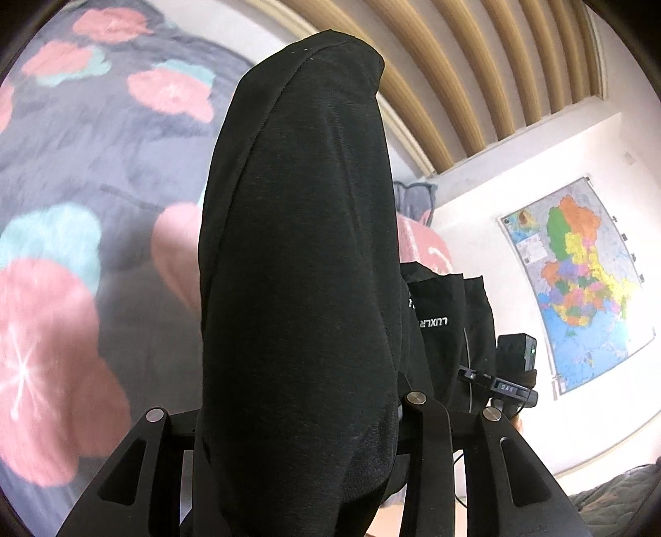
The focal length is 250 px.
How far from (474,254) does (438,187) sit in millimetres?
375

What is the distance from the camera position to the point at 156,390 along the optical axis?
203mm

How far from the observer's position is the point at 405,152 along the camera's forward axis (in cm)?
96.3

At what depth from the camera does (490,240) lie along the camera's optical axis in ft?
3.45

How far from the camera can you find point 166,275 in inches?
10.61

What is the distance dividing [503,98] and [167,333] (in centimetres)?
125.8

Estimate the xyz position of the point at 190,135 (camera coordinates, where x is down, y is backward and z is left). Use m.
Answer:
(-0.273, -0.369, 0.255)

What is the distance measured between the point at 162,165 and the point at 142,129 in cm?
8.9

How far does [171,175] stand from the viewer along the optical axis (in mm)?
321

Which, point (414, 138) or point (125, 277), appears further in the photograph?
point (414, 138)

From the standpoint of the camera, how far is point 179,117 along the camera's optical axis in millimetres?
355

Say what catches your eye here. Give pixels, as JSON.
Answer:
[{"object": "map", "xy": [578, 285]}, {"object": "flowered bed cover", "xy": [83, 174]}, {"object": "black garment", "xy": [298, 269]}]

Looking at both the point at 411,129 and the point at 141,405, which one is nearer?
the point at 141,405

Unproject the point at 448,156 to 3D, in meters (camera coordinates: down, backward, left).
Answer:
(-0.566, -0.963, -0.552)

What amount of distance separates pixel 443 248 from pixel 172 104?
1064mm

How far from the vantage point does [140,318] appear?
0.731ft

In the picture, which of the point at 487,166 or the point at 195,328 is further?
the point at 487,166

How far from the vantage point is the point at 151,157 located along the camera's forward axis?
295 millimetres
